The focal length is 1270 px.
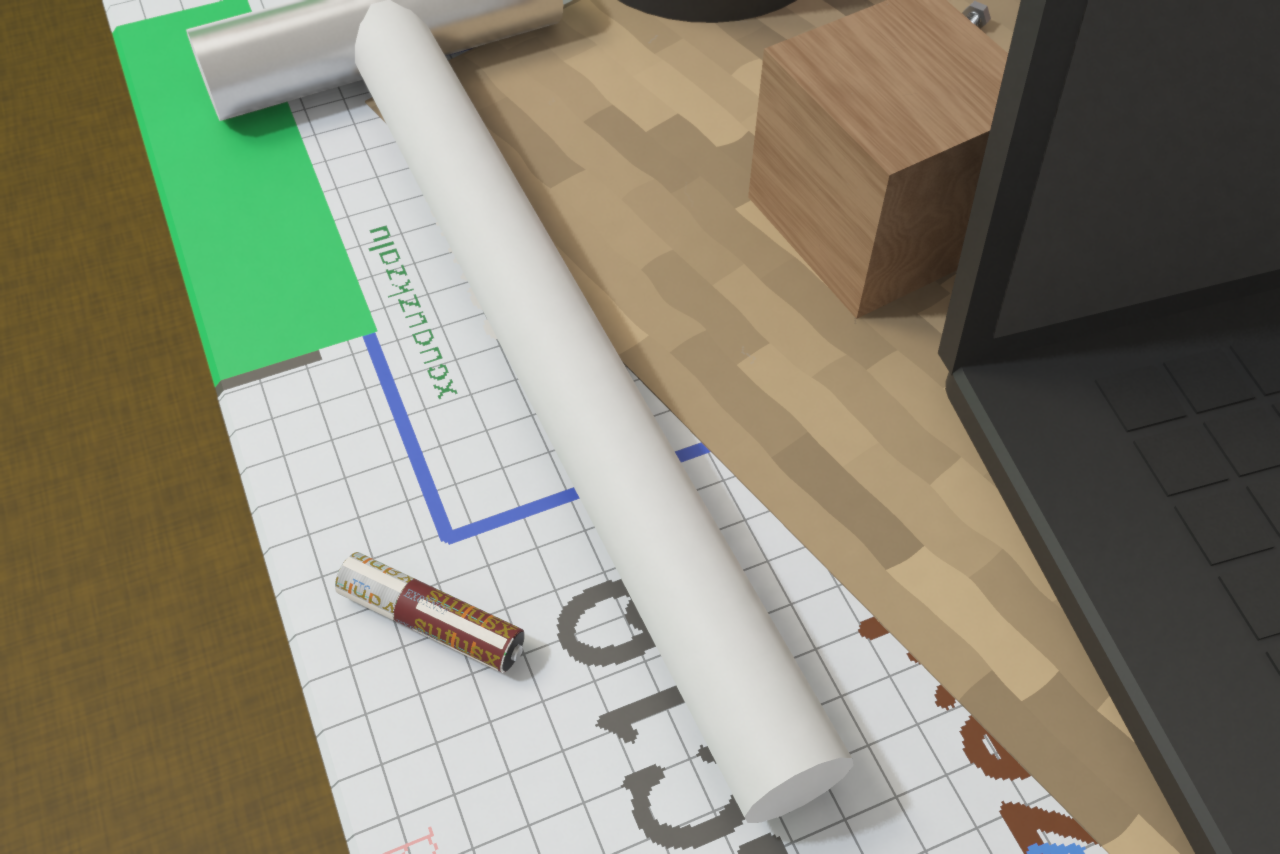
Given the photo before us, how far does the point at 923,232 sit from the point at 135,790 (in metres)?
1.034

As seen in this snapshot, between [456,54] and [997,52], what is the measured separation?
0.561 feet

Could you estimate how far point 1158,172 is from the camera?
11.11 inches

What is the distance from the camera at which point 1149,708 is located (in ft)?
0.870

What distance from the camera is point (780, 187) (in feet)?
1.136

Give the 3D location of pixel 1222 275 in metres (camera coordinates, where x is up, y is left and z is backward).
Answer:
(0.038, -0.147, -0.319)

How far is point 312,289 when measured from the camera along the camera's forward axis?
0.346 m

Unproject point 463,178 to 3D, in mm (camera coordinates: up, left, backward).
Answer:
(66, 47, -334)

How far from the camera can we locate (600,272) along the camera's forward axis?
1.145ft

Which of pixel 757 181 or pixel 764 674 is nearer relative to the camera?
pixel 764 674

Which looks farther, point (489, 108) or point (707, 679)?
point (489, 108)

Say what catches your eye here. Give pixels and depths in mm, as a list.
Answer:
- battery [430, 611]: 279 mm

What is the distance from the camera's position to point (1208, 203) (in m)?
0.296

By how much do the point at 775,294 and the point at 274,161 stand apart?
6.06 inches

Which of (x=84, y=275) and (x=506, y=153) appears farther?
(x=84, y=275)

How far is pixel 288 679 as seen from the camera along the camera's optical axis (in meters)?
1.194

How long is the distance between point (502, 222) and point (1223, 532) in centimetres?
18.8

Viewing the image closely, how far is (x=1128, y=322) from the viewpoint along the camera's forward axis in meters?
0.323
